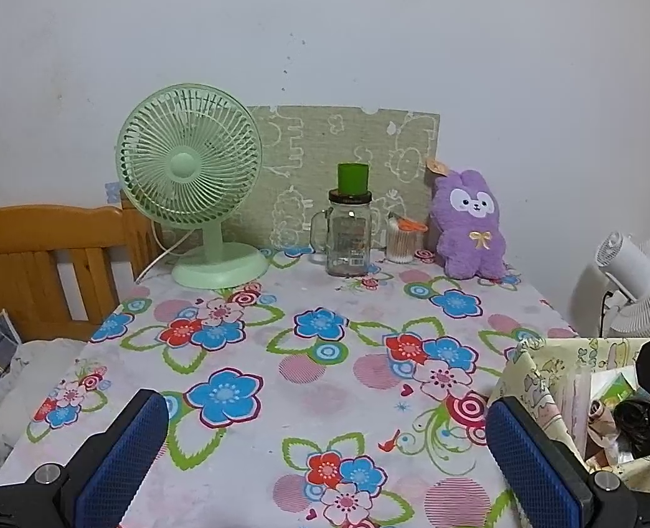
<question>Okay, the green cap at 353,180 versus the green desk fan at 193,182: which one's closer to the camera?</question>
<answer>The green desk fan</answer>
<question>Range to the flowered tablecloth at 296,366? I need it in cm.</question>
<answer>About 42.8 centimetres</answer>
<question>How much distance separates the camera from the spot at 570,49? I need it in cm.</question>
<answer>About 62.3 centimetres</answer>
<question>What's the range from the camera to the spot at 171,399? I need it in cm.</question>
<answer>About 36.0 centimetres</answer>
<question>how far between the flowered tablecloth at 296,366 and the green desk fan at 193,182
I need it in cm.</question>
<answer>About 28.0 centimetres</answer>
